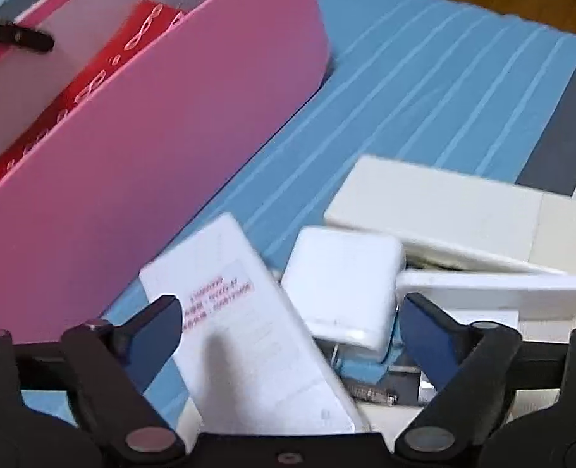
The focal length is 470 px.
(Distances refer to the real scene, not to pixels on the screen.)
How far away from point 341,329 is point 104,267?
0.14 metres

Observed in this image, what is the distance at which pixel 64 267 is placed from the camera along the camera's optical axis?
23.1cm

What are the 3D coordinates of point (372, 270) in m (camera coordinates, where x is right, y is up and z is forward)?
(0.037, -0.016, 0.208)

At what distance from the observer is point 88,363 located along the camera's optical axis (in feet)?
0.26

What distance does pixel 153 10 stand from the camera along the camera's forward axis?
1.210 ft

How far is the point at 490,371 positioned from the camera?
0.08 metres

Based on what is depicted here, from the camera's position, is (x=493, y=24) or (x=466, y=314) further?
(x=493, y=24)

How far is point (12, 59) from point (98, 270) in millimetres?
210

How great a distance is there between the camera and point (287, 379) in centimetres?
17.6

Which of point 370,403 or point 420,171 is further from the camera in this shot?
point 420,171

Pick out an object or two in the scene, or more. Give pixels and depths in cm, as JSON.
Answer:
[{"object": "white labelled box", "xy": [245, 328], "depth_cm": 19.0}, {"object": "white square adapter", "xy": [346, 284], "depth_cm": 20.7}, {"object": "pink box", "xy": [144, 164], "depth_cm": 24.5}, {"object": "long white case", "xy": [460, 214], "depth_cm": 21.5}, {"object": "flat bar", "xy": [492, 287], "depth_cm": 17.8}]

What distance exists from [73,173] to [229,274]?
0.09m

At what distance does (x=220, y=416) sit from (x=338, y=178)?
0.16 meters

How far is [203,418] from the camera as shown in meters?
0.18

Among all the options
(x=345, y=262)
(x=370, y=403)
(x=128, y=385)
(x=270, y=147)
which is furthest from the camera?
(x=270, y=147)

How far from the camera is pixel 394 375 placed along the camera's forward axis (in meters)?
0.20

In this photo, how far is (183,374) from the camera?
19.0 cm

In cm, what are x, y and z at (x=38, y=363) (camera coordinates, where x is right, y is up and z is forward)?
(-5.0, -2.7, 8.3)
